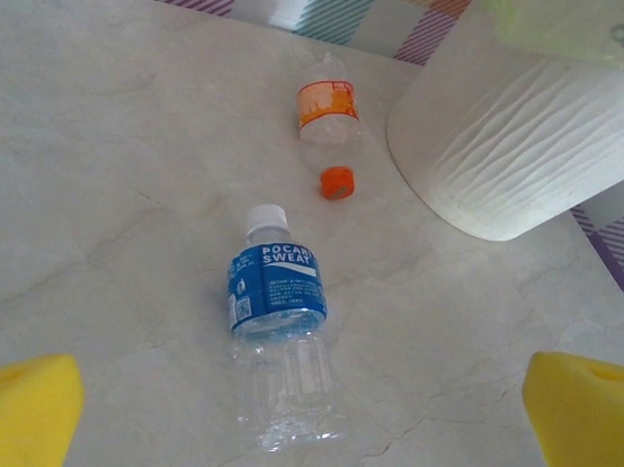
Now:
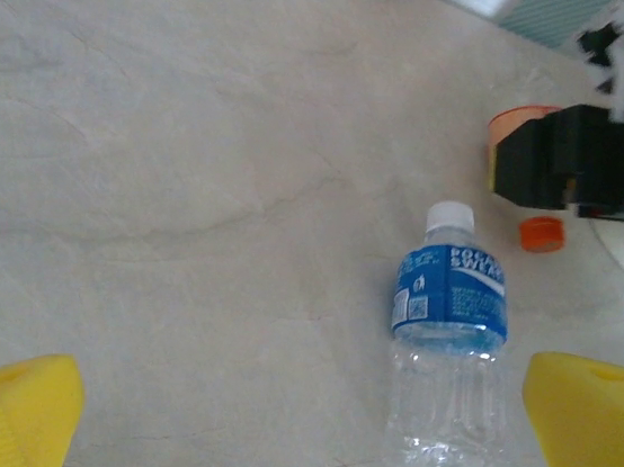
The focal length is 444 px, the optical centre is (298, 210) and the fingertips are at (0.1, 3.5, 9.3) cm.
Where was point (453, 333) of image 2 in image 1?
[276, 322]
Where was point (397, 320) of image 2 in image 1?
[231, 323]
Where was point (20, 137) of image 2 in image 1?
out of view
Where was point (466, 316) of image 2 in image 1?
[283, 304]
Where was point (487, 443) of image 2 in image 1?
[316, 406]
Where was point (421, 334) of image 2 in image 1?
[250, 330]
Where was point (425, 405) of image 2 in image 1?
[263, 391]
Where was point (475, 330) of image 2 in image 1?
[294, 313]
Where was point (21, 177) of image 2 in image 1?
out of view
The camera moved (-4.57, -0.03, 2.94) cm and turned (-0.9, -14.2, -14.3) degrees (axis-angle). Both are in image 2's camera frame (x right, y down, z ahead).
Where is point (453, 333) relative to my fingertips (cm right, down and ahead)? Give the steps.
In image 1: (276, 322)
Lens distortion: small
Corrected for the turn = (276, 322) rotated by (0.9, 14.2, 14.3) degrees = (359, 321)
Disparity in x = 359 − 453 = -94 px
Pixels from centre = 359 − 298 = 61 px
Depth = (focal length × move right − pixels from centre × move ahead) ÷ disparity = (444 × (-4.57) − 61 × 2.94) ÷ (-94) = (-2029.08 − 179.34) ÷ (-94) = -2208.42 ÷ (-94) = 23.5 cm
Right of the camera = (x − centre x) × depth ÷ focal length = (453 − 298) × 23.5 ÷ 444 = 8.2 cm
Down from the camera = (y − centre y) × depth ÷ focal length = (333 − 210) × 23.5 ÷ 444 = 6.5 cm
From the fingertips = (right, down, depth) − fingertips = (8.2, 6.5, 23.5) − (0.1, 3.5, 9.3) = (8.1, 3.0, 14.2) cm
Would the fingertips close on that exact spot? no
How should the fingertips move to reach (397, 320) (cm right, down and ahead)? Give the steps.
In image 1: (231, 323)
Lens distortion: small
Corrected for the turn = (231, 323) rotated by (0.9, 14.2, 14.3) degrees = (316, 308)
Disparity in x = 316 − 397 = -81 px
Pixels from centre = 316 − 298 = 18 px
Depth = (focal length × move right − pixels from centre × move ahead) ÷ disparity = (444 × (-4.57) − 18 × 2.94) ÷ (-81) = (-2029.08 − 52.92) ÷ (-81) = -2082 ÷ (-81) = 25.7 cm
Right of the camera = (x − centre x) × depth ÷ focal length = (397 − 298) × 25.7 ÷ 444 = 5.7 cm
Down from the camera = (y − centre y) × depth ÷ focal length = (320 − 210) × 25.7 ÷ 444 = 6.4 cm
From the fingertips = (right, down, depth) − fingertips = (5.7, 6.4, 25.7) − (0.1, 3.5, 9.3) = (5.6, 2.9, 16.4) cm
Would the fingertips close on that exact spot? no
